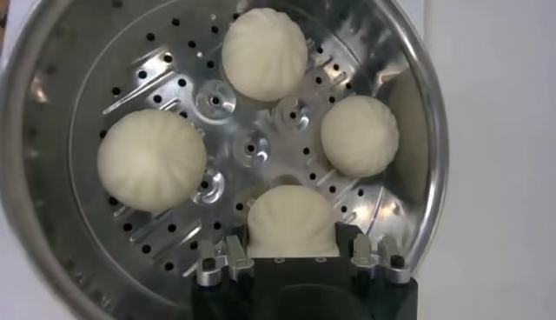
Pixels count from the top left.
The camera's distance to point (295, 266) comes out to 157 mm.
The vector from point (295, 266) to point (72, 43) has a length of 199 mm.
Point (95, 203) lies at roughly 217 mm from the camera.
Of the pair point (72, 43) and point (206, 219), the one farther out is point (206, 219).
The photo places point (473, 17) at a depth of 435 mm.
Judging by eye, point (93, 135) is 219 mm from the camera.
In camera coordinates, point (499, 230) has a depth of 445 mm.
